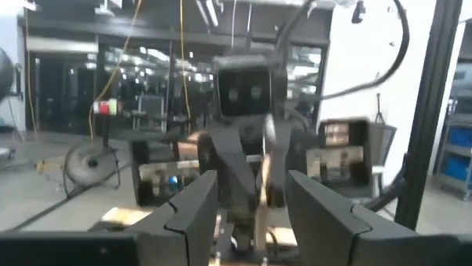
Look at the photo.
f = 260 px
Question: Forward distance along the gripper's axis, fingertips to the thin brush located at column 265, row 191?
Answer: 1.3 cm

